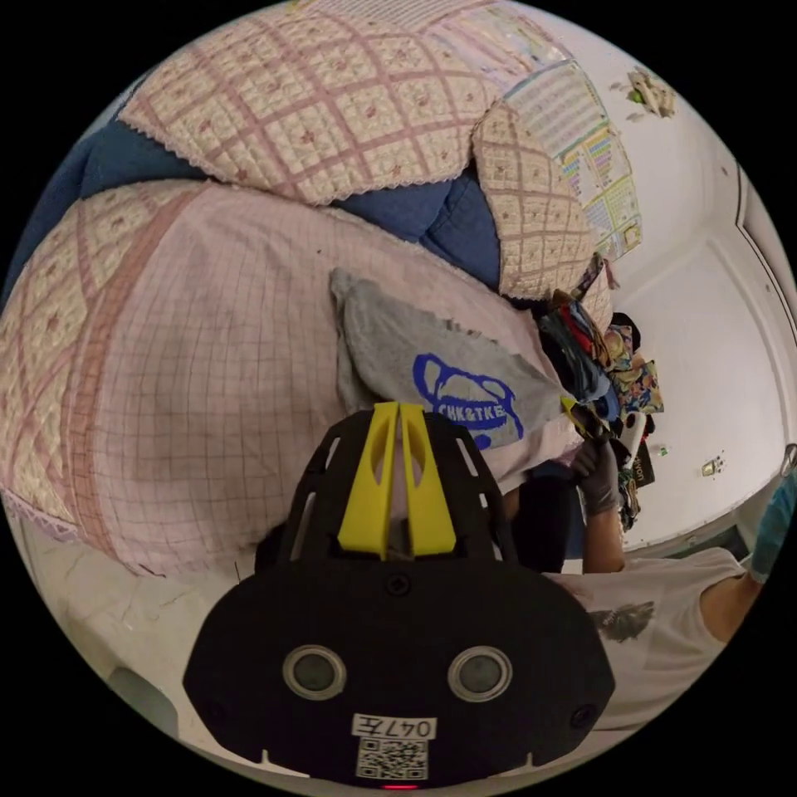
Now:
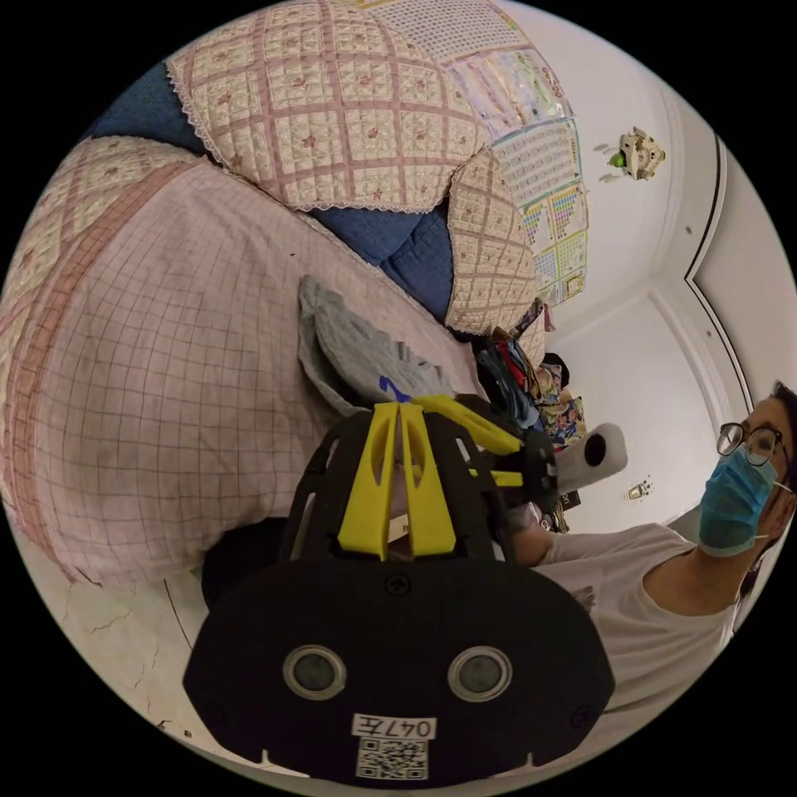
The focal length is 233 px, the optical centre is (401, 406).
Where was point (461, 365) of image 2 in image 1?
[522, 335]
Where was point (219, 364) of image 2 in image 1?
[254, 375]
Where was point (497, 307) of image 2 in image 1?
[554, 267]
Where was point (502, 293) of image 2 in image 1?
[556, 251]
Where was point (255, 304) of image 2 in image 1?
[284, 309]
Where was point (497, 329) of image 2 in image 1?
[557, 291]
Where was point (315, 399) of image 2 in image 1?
[354, 394]
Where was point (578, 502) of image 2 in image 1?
[652, 479]
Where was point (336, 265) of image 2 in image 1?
[368, 251]
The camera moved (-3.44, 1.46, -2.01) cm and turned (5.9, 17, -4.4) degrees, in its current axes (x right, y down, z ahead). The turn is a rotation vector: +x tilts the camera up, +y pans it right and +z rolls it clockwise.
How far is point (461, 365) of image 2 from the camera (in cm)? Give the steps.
In image 1: (522, 335)
Lens distortion: too large to triangulate
Depth: about 106.1 cm
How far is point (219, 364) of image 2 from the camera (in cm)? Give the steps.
In image 1: (254, 375)
Lens distortion: too large to triangulate
Depth: about 19.5 cm
